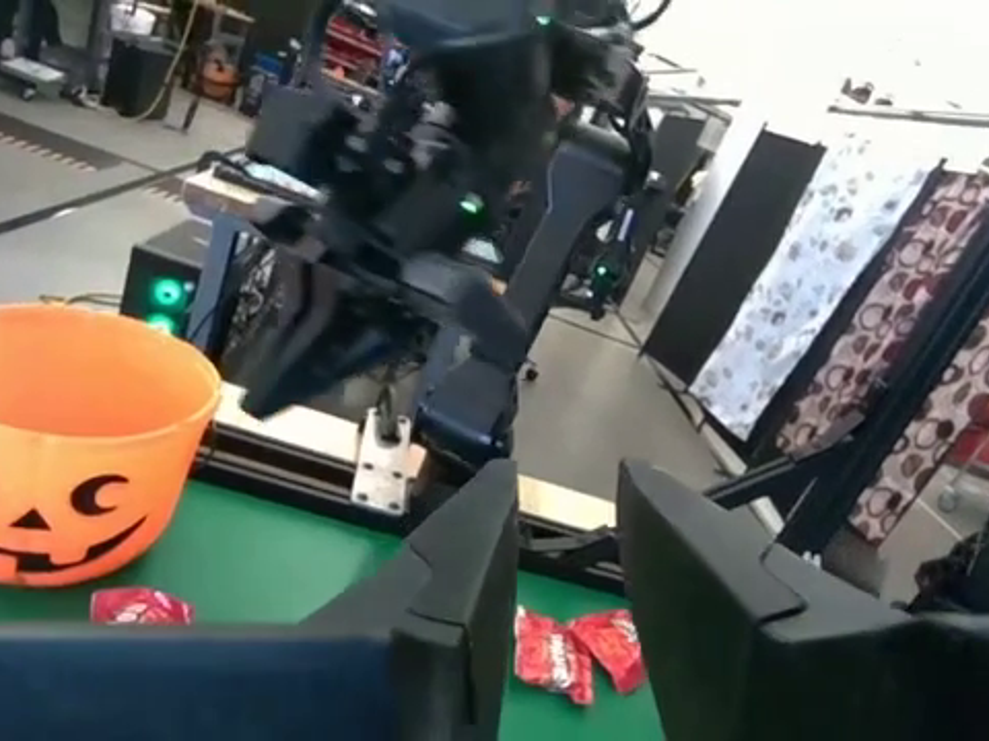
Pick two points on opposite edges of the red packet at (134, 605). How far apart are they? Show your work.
Actual span ≈ 6.2 cm
Opposite edges: (91, 605), (190, 605)
Apparent span = 190 - 91 = 99 px
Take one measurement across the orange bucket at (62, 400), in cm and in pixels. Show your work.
Actual span ≈ 19.8 cm
Opposite edges: (57, 305), (57, 585)
Apparent span = 585 - 305 = 280 px
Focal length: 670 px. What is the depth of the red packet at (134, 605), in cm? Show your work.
Distance = focal length * actual span / apparent span = 670 * 6.2 / 99 = 42.0 cm
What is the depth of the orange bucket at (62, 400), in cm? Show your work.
Distance = focal length * actual span / apparent span = 670 * 19.8 / 280 = 47.4 cm
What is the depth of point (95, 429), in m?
0.518
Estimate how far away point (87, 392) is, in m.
0.506
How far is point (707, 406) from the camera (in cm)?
379.8
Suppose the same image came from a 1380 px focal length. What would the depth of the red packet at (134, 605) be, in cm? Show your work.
Distance = focal length * actual span / apparent span = 1380 * 6.2 / 99 = 86.4 cm
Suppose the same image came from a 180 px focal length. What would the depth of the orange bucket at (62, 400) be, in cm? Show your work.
Distance = focal length * actual span / apparent span = 180 * 19.8 / 280 = 12.7 cm
